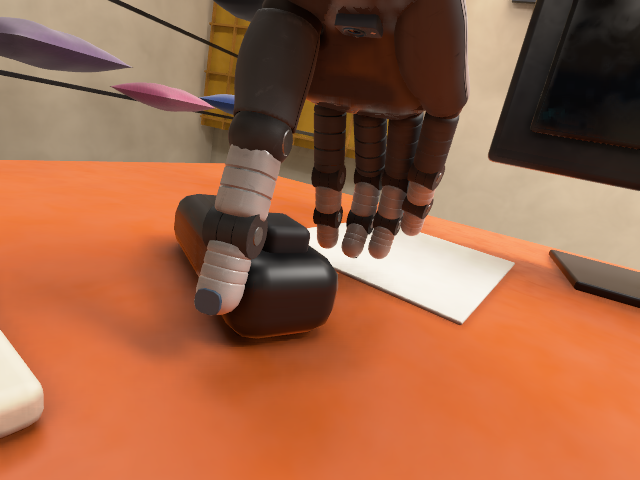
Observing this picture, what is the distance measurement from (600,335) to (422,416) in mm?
246

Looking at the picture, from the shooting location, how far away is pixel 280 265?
20.1 centimetres

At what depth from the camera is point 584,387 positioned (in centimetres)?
23.5

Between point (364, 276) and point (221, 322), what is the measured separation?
0.153m

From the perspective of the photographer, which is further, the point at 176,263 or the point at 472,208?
the point at 472,208

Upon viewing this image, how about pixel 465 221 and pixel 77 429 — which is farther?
pixel 465 221

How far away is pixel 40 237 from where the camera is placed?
0.950 ft

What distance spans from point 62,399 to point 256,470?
8.3 cm

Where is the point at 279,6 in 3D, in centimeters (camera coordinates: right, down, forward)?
(-1.9, -11.2, 17.8)

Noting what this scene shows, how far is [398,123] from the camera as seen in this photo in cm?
25.2

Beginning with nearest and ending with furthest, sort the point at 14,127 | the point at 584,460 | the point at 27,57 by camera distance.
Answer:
1. the point at 584,460
2. the point at 27,57
3. the point at 14,127

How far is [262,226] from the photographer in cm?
18.6

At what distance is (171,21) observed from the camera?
3.880 metres

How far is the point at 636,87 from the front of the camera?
44.2 cm

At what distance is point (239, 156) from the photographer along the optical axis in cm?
17.7

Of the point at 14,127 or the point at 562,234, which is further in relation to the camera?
the point at 562,234

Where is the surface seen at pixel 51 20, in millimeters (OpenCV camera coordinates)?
(-2105, -1721, 2902)

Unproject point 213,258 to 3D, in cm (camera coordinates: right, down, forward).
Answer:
(-5.1, 0.9, 17.6)

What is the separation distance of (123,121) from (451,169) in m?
3.372

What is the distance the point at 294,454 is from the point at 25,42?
58.38 inches

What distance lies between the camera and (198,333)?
20.8 centimetres

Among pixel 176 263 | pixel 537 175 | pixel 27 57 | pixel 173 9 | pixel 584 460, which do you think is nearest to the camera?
pixel 584 460

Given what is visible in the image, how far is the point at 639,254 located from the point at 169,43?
16.556 feet
